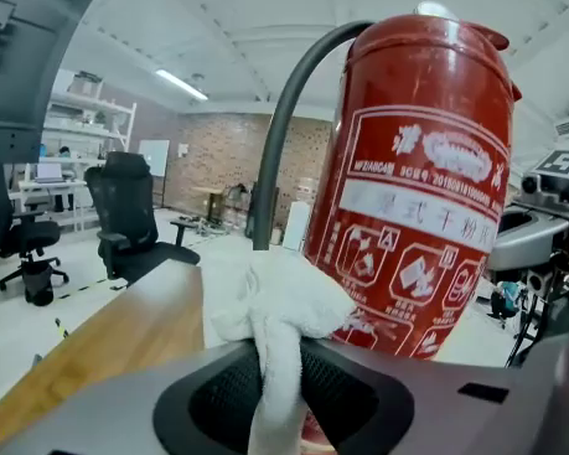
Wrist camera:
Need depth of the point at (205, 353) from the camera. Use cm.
7.0 cm
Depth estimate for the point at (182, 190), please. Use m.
3.975 m
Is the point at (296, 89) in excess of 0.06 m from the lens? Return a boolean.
true
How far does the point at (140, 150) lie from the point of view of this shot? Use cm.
377.6 cm
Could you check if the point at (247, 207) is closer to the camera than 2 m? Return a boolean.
false
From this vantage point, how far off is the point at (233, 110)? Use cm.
353.6 cm
